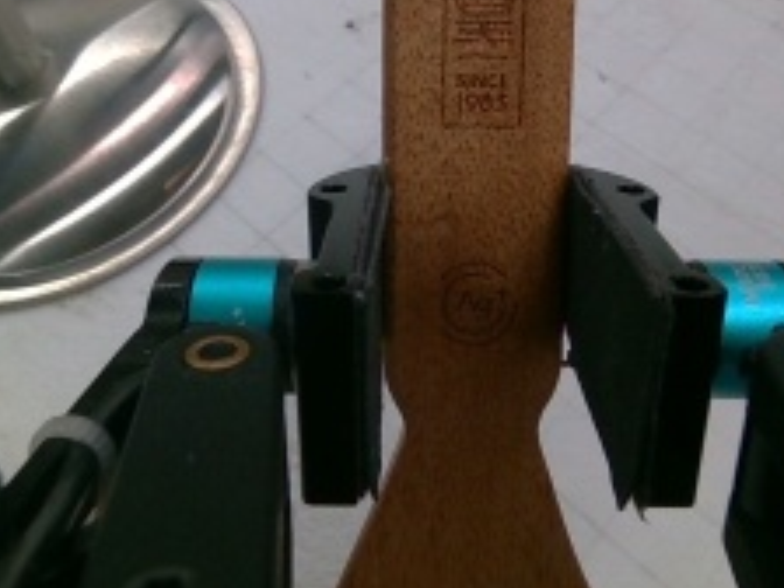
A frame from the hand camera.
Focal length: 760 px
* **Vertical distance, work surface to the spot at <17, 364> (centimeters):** 0
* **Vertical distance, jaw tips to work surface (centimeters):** 9
